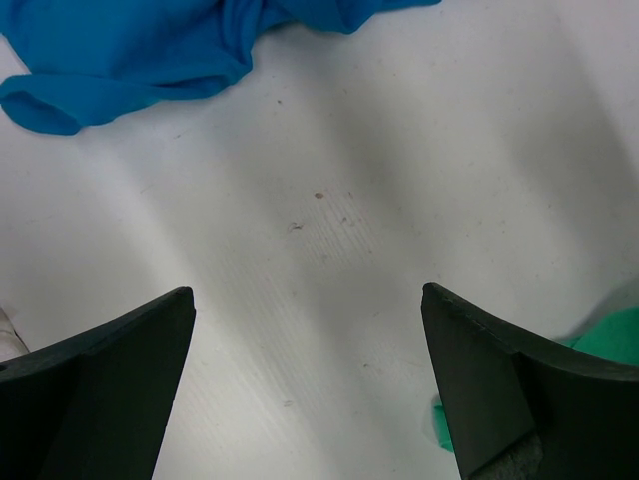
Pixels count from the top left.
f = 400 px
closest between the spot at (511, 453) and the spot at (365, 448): The spot at (511, 453)
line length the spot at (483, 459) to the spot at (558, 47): 34.9 centimetres
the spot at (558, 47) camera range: 32.1 centimetres
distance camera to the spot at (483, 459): 9.3 centimetres
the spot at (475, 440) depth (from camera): 9.8 centimetres
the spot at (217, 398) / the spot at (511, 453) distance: 21.7 centimetres
